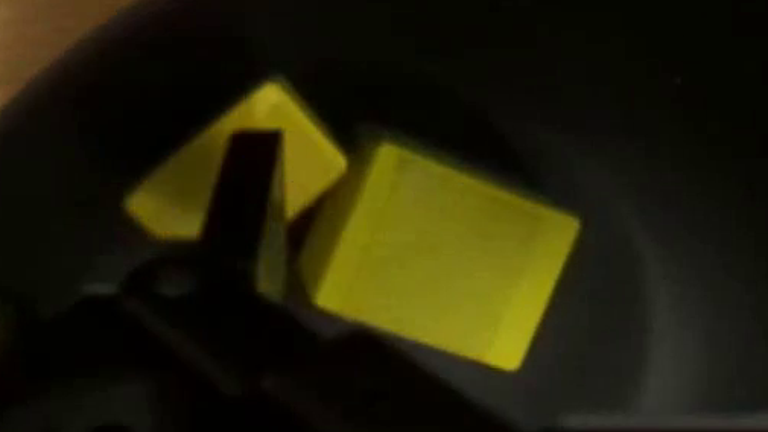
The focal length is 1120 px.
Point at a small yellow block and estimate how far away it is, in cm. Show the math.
Position in the image: (434, 253)
Endpoints: (323, 210), (547, 303)
Apparent span = √((547 - 323)² + (303 - 210)²) = 243 px
Actual span ≈ 4.1 cm
Distance from the camera = focal length × actual span / apparent span = 1120 × 4.1 / 243 = 18.9 cm
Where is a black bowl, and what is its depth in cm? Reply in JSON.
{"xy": [630, 44], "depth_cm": 17.6}
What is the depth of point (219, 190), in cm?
13.6
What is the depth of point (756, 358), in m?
0.198
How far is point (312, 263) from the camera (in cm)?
17.7
